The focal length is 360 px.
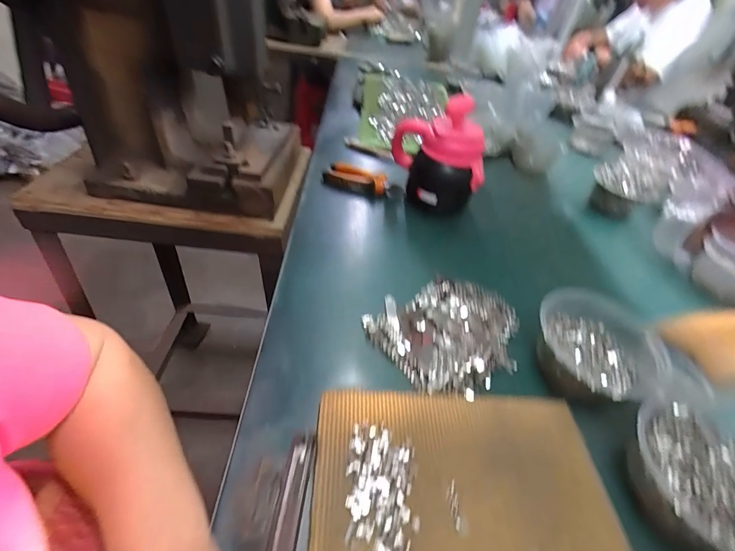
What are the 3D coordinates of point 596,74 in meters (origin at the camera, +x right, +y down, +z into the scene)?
(0.767, -0.673, 1.192)

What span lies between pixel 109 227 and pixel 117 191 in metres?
0.059

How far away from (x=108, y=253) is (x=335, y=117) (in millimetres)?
1476

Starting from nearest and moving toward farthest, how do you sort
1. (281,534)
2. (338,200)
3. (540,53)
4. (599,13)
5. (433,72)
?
(281,534) → (338,200) → (540,53) → (433,72) → (599,13)

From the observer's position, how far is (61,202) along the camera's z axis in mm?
544

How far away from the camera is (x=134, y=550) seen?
0.741 feet

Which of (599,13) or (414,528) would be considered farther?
(599,13)

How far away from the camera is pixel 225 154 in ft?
1.747

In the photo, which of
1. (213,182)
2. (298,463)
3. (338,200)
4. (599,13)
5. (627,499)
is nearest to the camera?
(298,463)

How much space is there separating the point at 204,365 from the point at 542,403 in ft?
3.450

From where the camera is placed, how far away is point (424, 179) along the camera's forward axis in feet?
1.979

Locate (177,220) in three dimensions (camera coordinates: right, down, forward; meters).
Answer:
(-0.296, -0.086, 0.557)

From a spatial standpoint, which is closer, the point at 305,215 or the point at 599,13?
the point at 305,215

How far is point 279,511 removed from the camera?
283 millimetres

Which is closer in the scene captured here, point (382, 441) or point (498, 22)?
point (382, 441)

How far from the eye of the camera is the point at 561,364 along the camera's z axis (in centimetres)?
38.2

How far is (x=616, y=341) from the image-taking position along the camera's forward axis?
43.2 centimetres

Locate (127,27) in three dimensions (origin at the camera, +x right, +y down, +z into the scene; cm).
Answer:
(-31.2, -32.3, 46.5)

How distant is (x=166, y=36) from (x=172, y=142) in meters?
0.146

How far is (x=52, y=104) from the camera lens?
1.677 ft

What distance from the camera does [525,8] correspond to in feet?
6.617

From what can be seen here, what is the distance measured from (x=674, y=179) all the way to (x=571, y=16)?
0.773m

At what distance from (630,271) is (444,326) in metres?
0.510
